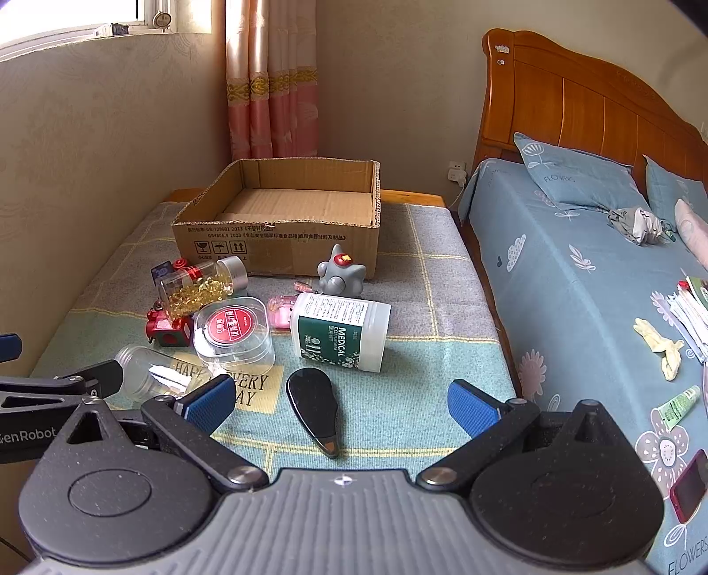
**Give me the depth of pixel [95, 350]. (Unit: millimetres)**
304

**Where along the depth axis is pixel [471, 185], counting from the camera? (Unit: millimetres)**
1263

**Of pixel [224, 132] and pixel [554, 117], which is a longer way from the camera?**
pixel [554, 117]

